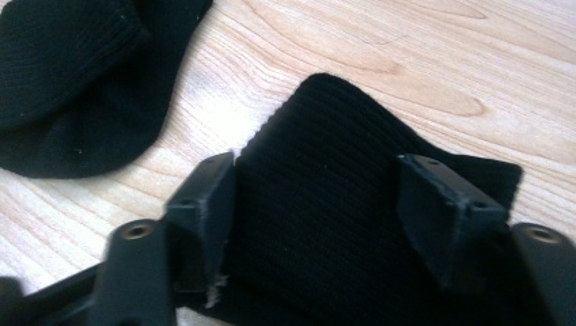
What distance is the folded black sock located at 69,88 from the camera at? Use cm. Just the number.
10.9
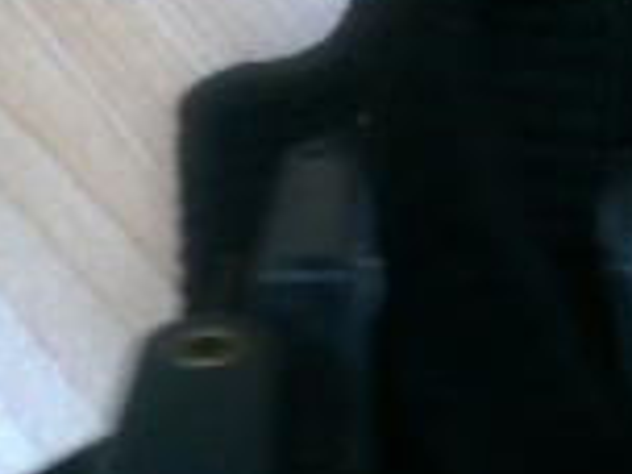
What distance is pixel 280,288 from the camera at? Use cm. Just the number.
7.5
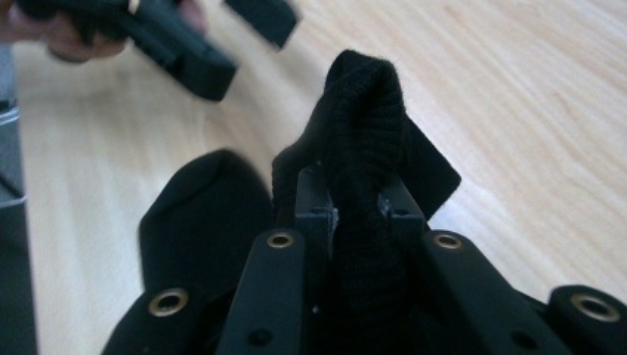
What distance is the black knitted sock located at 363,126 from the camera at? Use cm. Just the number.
9.5
